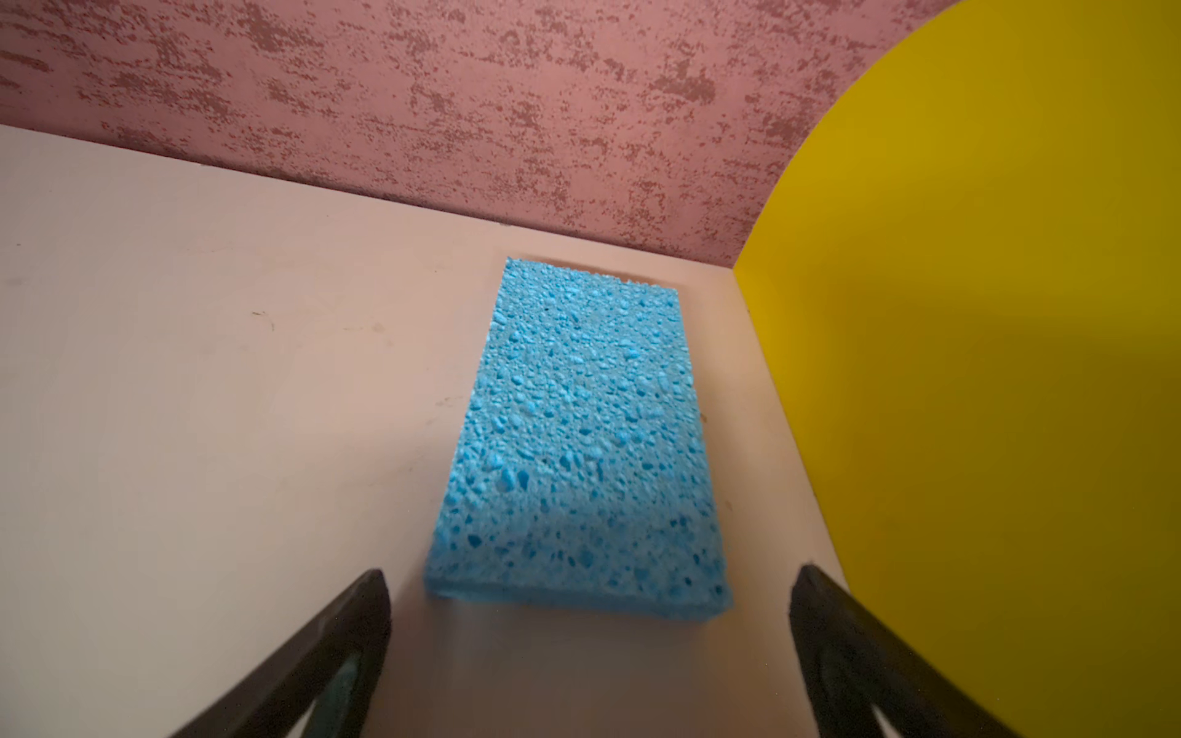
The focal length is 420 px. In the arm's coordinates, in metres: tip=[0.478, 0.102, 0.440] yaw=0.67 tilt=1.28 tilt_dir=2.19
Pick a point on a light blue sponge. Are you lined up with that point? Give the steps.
Light blue sponge: pixel (576, 516)
Spot straight below the gripper: (575, 603)
Gap right in the image ≈ -0.001 m
Gap up in the image ≈ 0.018 m
Image right, in the arm's axes = (cos(yaw), sin(yaw)) = (cos(0.67), sin(0.67)) = (0.784, 0.621)
Image up, in the arm's axes = (-sin(yaw), cos(yaw)) = (-0.621, 0.784)
Move = gap right × image right + gap up × image up = -0.001 × (0.784, 0.621) + 0.018 × (-0.621, 0.784) = (-0.012, 0.013) m
Goal = tip + move = (0.478, 0.102) + (-0.012, 0.013) = (0.466, 0.115) m
Length of the move = √((-0.012)² + 0.013²) = 0.018 m
Lined up (within 0.02 m)? 0.018 < 0.02, so yes
